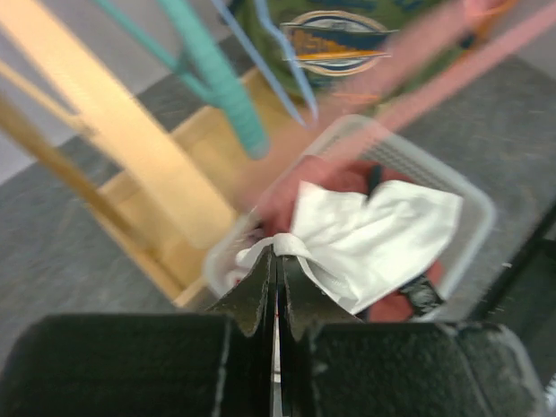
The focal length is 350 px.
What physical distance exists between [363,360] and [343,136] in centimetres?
55.1

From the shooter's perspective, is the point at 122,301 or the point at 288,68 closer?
the point at 122,301

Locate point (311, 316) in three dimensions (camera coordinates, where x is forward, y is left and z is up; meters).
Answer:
(0.077, -0.007, -0.024)

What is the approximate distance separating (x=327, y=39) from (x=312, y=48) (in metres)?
0.028

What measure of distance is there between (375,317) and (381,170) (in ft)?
0.698

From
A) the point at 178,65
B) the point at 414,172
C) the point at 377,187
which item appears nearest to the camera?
the point at 178,65

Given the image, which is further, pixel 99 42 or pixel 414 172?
pixel 99 42

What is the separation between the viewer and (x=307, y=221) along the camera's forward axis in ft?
1.401

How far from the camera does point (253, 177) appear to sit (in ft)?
2.026

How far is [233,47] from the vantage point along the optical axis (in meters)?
0.755

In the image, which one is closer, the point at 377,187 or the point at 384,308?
the point at 384,308

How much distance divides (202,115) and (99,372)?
0.624 meters

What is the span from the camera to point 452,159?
64.0 centimetres

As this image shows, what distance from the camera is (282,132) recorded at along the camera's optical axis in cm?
65.4

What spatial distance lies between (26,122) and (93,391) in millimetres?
298

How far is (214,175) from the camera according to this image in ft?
2.036

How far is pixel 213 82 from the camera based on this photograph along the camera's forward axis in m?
0.162

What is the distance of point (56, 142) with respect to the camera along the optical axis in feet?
2.158

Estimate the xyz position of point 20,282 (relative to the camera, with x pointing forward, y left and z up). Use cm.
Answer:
(55.0, 40.5, -11.7)

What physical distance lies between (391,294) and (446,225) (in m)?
0.129

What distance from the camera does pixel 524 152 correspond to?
0.646 m

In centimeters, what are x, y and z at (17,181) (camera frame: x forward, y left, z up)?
(62.4, 46.5, 4.8)

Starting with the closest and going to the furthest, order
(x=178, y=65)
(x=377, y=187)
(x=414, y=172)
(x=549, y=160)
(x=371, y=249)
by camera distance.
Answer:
(x=178, y=65) → (x=371, y=249) → (x=377, y=187) → (x=414, y=172) → (x=549, y=160)
